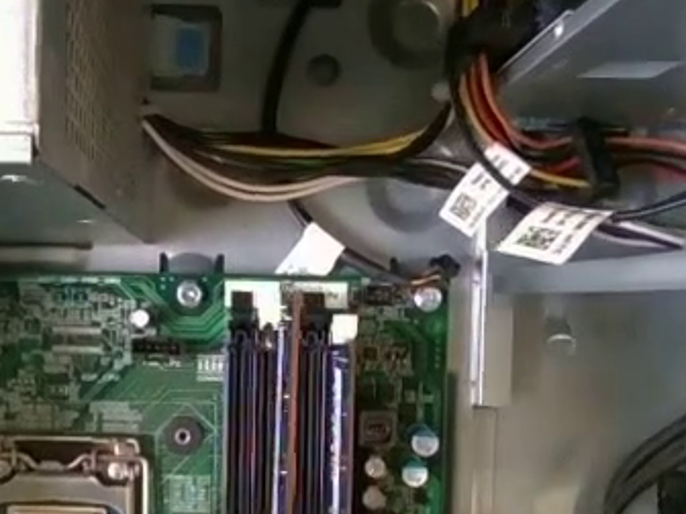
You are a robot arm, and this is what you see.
Less than 130 millimetres between the lens and the surface at 223,41? Format: JSON
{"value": false}
Depth to the motherboard near 62,349, please. I need it in mm. Roughly is fine. Format: JSON
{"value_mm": 236}
Which is farther away in this picture, the surface at 141,98 or the surface at 662,268? Format: JSON
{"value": "surface at 141,98"}
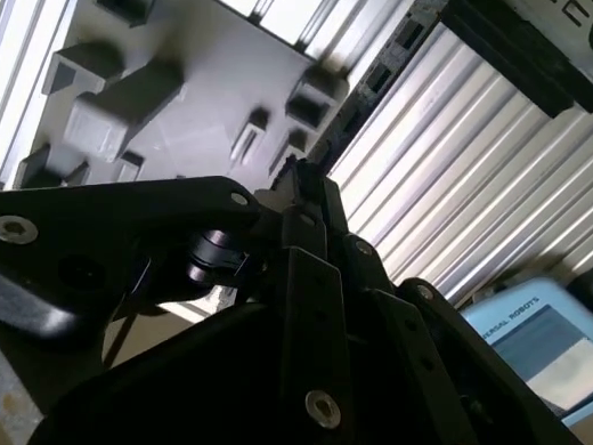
Less than 200 millimetres between the lens and the surface at 21,138? Format: JSON
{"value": false}
Depth to the ram near 370,87, please. I need it in mm. Roughly is fine. Format: JSON
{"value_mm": 158}
Which is farther away in this picture, the surface at 363,195 or the surface at 590,393? Format: JSON
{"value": "surface at 590,393"}
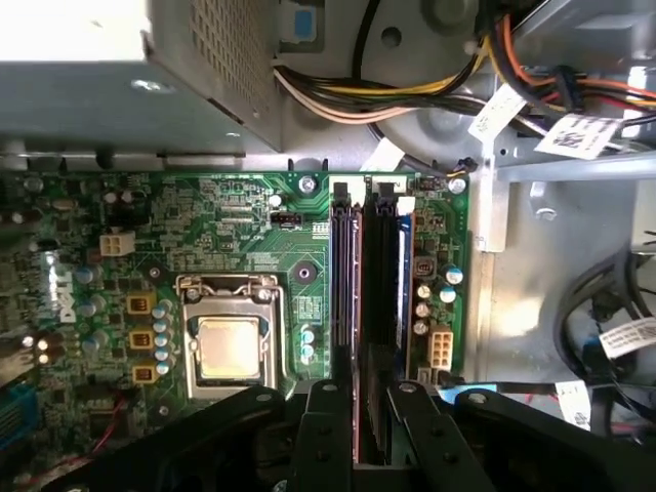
Less than 120 millimetres between the lens and the motherboard near 237,237? Format: JSON
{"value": false}
Depth to the processor socket near 228,346, please. I need it in mm. Roughly is fine. Format: JSON
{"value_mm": 204}
Which is farther away in this picture, the surface at 485,431 or the surface at 181,233? Format: JSON
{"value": "surface at 181,233"}
